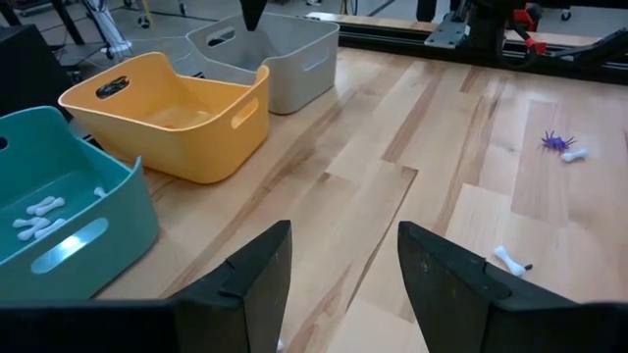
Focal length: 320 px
Relative to the hand, does the small purple spider fall on the left or right?
Answer: right
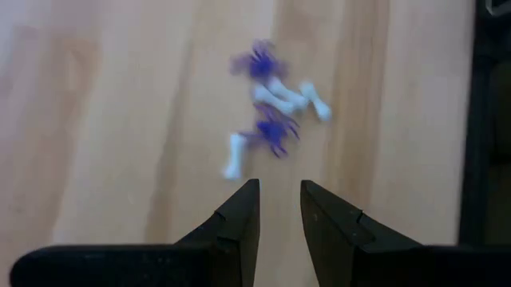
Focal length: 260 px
Relative to the hand, does the small white bone seen at (x=323, y=111) fall on the left or right?
Answer: right
